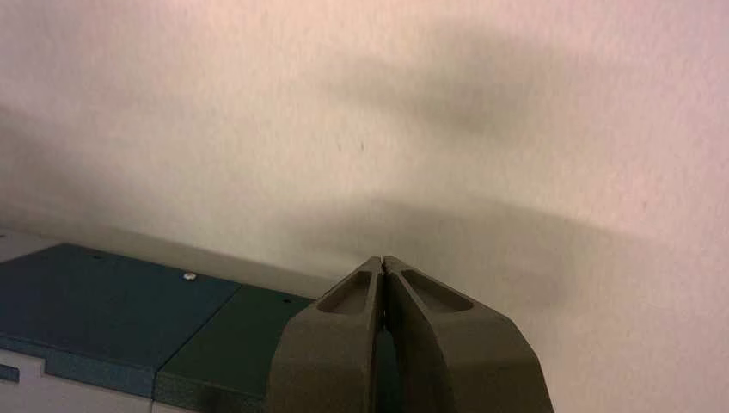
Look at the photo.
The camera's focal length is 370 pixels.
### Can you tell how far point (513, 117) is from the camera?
17.5 cm

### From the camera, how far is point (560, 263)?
18.2 cm

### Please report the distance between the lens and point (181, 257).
19.5 cm

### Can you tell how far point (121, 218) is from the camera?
19.3 cm

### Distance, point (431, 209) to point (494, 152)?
4.1 cm

